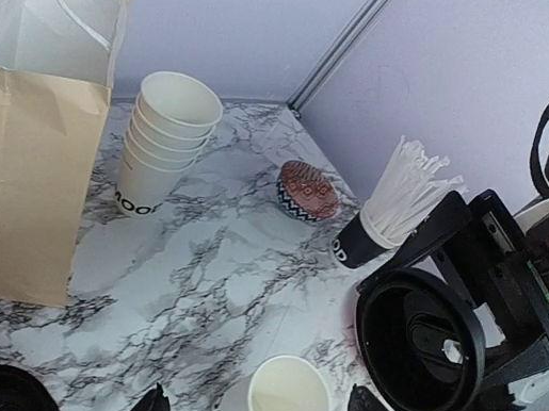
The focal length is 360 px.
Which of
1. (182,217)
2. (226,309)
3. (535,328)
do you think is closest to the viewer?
(535,328)

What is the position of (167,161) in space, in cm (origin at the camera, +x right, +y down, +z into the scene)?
(-10.8, -4.5, 35.3)

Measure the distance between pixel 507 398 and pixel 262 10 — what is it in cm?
77.0

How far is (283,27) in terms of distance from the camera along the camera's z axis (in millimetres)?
661

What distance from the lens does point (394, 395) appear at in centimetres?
16.5

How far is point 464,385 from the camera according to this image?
14.4 cm

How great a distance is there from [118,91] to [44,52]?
26.3 cm

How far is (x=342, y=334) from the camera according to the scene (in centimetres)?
50.9

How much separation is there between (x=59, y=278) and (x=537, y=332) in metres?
0.349

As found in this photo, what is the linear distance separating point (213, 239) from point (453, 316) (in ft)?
1.238

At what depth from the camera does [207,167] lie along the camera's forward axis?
568mm

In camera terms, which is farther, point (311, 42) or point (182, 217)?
point (311, 42)

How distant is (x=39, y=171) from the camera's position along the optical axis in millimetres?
171

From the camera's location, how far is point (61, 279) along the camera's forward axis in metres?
0.268

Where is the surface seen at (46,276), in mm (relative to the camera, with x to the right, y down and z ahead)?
(-191, 58, 256)

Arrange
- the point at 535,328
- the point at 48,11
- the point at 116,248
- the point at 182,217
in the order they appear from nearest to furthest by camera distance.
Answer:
the point at 535,328
the point at 48,11
the point at 116,248
the point at 182,217

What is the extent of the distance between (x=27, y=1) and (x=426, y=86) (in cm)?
72.0

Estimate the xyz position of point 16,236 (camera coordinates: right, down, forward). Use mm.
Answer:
(-180, 20, 206)

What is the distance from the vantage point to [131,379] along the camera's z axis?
31.5cm

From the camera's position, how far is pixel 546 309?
0.158m

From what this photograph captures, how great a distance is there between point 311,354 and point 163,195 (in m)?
0.285

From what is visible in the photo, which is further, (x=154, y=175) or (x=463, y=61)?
(x=463, y=61)

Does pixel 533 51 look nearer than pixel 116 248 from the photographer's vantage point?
No
